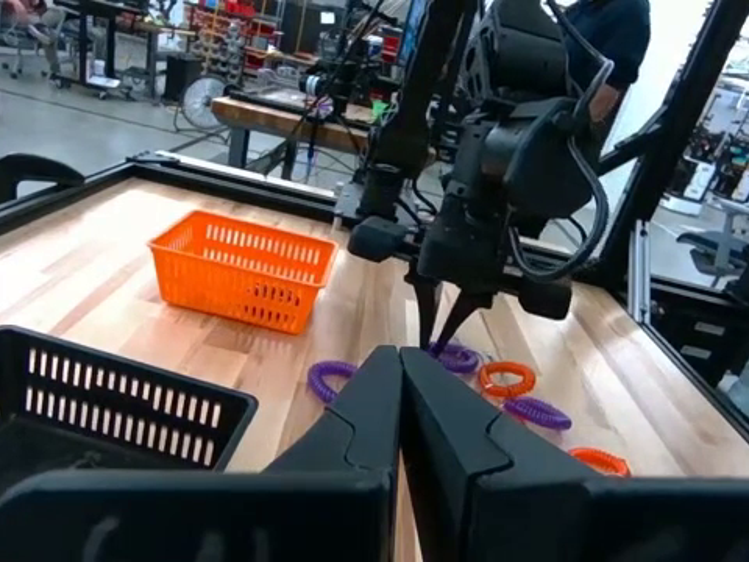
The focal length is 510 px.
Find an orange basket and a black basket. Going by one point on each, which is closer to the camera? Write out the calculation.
Orange basket: at (242, 270), depth ≈ 41.7 cm
Black basket: at (31, 405), depth ≈ 29.3 cm
Depths: 29.3 < 41.7
Closer to the camera: black basket
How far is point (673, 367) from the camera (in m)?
0.568
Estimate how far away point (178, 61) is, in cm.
387.0
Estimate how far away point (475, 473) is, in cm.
6.0
